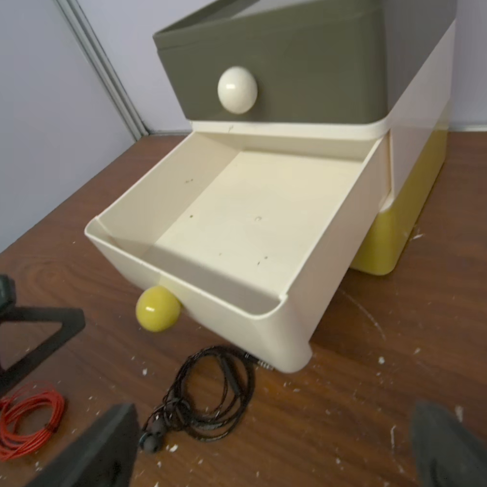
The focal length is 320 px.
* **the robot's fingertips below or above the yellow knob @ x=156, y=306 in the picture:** Below
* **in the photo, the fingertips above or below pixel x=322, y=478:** Above
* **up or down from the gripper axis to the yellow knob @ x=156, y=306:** Down
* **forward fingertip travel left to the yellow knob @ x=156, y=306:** 113 millimetres
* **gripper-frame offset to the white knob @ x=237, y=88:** Left 19 millimetres; up 74 millimetres; forward 188 millimetres
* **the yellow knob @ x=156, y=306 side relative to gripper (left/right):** Left
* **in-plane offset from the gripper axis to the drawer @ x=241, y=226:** Left 20 millimetres; down 35 millimetres
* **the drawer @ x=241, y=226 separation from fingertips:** 212 millimetres
